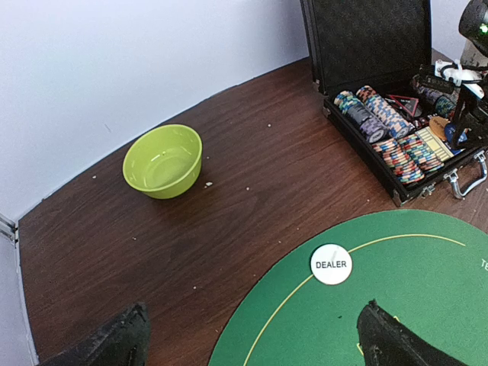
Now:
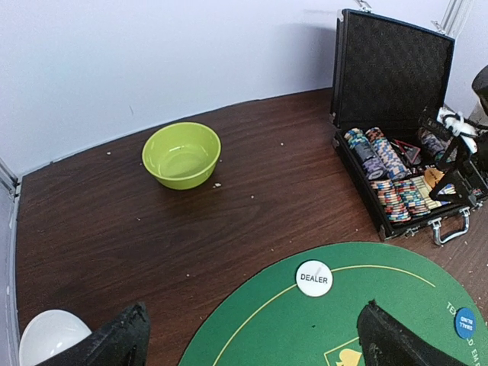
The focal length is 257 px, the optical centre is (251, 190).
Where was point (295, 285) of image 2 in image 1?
[312, 276]
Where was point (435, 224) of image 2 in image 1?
[451, 177]
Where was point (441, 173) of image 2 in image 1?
[447, 120]
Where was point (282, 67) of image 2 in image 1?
[253, 46]
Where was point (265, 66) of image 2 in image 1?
[235, 49]
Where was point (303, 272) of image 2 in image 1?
[318, 260]
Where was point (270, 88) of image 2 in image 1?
[246, 70]
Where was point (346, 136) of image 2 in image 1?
[336, 101]
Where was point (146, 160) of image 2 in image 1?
[128, 178]
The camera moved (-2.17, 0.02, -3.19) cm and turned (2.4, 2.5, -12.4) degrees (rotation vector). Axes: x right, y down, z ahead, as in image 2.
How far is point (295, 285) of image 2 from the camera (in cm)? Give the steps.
In image 1: (312, 276)
Lens distortion: too large to triangulate
Estimated depth: about 29.8 cm
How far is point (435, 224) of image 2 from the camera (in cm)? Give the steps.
In image 1: (451, 177)
Lens distortion: too large to triangulate
Estimated depth: about 33.3 cm
